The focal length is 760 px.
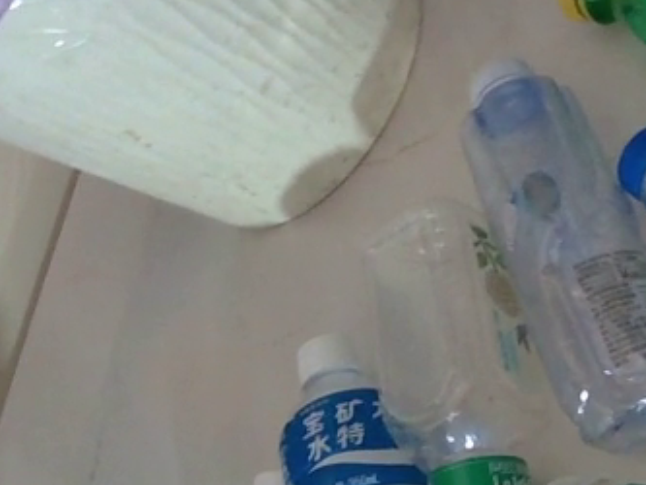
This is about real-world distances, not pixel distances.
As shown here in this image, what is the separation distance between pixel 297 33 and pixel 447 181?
0.359 ft

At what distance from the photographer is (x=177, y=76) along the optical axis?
1.255 feet

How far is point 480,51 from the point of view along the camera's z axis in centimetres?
42.4

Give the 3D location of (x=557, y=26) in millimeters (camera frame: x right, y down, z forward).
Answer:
(121, -111, 387)

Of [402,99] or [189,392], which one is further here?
[189,392]

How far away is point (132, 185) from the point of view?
459 millimetres

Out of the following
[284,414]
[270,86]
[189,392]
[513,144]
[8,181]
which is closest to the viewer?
[513,144]

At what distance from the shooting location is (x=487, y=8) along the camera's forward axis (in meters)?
0.431

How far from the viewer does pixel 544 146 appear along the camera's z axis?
0.304 meters

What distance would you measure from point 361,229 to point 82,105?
163 mm

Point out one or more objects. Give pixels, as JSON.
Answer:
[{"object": "clear bottle", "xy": [586, 290]}]

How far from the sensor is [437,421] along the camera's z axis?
0.289 metres

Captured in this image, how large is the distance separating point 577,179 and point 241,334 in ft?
0.873

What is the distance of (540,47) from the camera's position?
15.37 inches

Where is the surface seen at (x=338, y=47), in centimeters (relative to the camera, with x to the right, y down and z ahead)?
(0.9, -10.6, 42.0)

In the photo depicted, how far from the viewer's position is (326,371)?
35.3cm

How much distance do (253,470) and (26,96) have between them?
0.759ft

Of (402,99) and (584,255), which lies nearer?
(584,255)
